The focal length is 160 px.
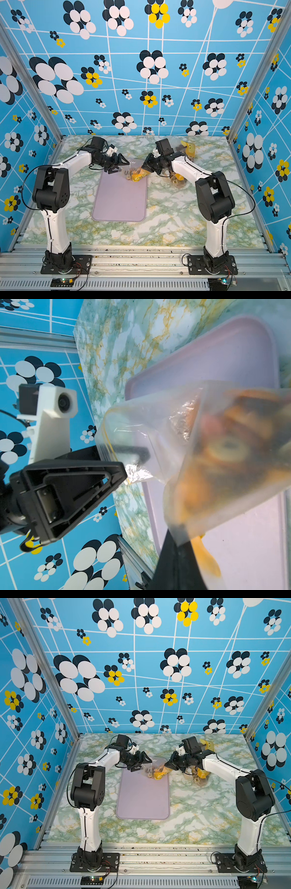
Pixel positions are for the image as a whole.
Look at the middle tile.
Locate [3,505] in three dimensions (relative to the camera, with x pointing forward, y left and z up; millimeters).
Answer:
(217, 159, -65)

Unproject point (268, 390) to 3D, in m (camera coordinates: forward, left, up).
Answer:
(0.111, -0.095, 0.039)

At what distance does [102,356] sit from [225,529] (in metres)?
0.419

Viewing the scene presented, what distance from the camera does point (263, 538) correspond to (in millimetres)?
160

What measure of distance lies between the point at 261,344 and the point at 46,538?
0.245 meters

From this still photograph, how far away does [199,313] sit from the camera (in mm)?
168

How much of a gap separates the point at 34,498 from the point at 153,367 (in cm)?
20.3

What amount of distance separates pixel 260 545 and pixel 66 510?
205 millimetres

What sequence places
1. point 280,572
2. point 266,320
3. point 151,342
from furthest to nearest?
point 151,342
point 280,572
point 266,320

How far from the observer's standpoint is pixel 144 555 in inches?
19.50

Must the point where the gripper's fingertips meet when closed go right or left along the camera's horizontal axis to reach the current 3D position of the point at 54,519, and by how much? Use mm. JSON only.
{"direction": "left", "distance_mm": 96}

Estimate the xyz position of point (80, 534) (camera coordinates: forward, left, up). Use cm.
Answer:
(65.0, 23.0, -30.9)

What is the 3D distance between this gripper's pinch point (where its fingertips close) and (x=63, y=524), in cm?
11.4

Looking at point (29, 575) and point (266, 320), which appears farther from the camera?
point (29, 575)

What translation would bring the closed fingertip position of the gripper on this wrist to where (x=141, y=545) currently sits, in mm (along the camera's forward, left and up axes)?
(399, 24, -229)

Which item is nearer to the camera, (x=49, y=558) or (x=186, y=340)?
(x=186, y=340)

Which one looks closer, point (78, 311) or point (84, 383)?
point (78, 311)

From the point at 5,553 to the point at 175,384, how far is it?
66.5 cm

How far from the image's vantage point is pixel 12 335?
538mm

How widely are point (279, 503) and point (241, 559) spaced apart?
9.7 cm

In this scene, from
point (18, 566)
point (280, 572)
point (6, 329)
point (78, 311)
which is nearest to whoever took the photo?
point (280, 572)

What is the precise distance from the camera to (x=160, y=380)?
0.242 meters

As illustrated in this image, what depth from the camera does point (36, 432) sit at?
7.58 inches

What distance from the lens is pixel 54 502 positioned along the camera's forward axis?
16.6cm

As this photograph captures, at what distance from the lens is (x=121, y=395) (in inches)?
14.73

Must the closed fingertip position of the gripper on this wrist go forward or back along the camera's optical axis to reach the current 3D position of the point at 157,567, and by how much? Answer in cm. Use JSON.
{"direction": "back", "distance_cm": 2.9}

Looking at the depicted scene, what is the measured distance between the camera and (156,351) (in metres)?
0.241
